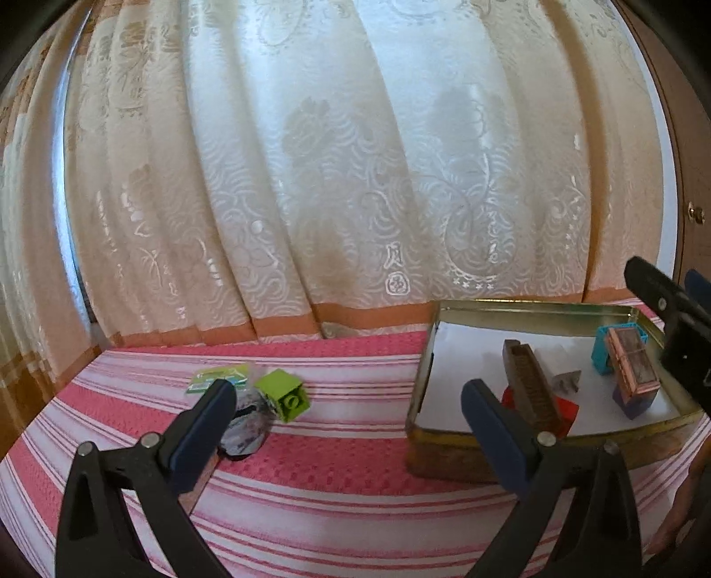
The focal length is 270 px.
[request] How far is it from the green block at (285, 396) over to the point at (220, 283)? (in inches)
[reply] Just about 7 in.
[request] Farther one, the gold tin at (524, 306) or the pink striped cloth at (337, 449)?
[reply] The gold tin is farther.
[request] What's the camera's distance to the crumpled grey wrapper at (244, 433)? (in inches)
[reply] It's roughly 7 in from the lens.
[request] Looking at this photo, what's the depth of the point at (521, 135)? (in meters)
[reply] I'd say 0.22 m.
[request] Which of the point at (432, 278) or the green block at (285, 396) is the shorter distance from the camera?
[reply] The green block at (285, 396).
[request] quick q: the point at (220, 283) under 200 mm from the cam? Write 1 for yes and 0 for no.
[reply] 0
